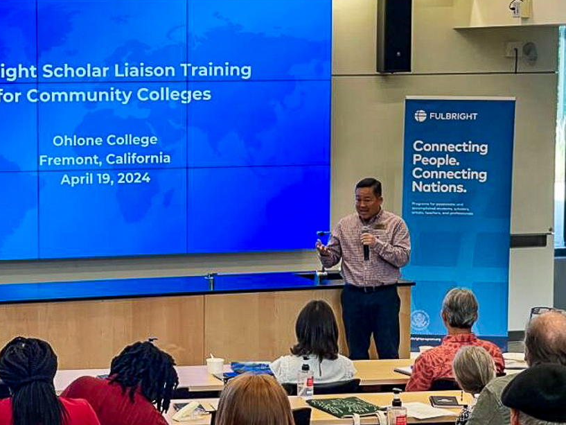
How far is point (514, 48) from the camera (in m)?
10.617
